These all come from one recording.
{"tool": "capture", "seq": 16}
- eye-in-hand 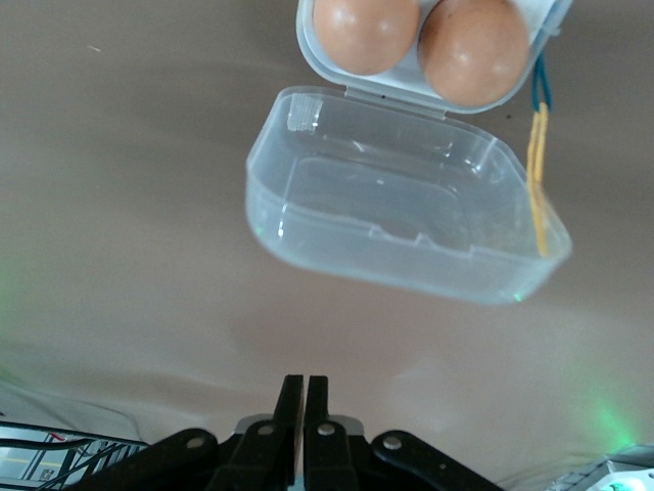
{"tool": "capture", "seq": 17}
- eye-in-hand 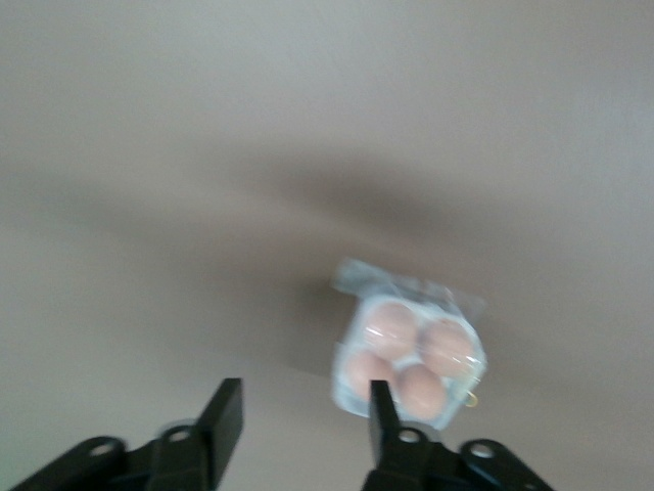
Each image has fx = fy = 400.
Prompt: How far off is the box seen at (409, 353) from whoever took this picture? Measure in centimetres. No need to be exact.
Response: 32 centimetres.

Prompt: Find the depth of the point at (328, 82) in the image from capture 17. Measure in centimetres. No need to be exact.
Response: 28 centimetres.

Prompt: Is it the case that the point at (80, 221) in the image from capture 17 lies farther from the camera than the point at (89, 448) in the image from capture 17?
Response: Yes.

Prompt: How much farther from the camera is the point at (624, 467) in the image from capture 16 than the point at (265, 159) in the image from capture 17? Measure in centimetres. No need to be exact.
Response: 24 centimetres.

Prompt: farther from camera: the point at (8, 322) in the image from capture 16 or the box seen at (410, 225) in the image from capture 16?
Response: The point at (8, 322) in the image from capture 16.

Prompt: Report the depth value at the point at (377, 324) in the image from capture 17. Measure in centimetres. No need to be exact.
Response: 31 centimetres.

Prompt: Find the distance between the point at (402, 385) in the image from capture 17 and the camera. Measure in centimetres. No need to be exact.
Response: 33 centimetres.

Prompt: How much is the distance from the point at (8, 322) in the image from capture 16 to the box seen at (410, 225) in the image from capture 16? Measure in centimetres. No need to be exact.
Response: 43 centimetres.

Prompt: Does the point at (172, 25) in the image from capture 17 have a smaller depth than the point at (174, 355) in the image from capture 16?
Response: Yes.

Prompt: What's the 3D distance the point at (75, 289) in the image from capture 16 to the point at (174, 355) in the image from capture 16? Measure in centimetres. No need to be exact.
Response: 12 centimetres.

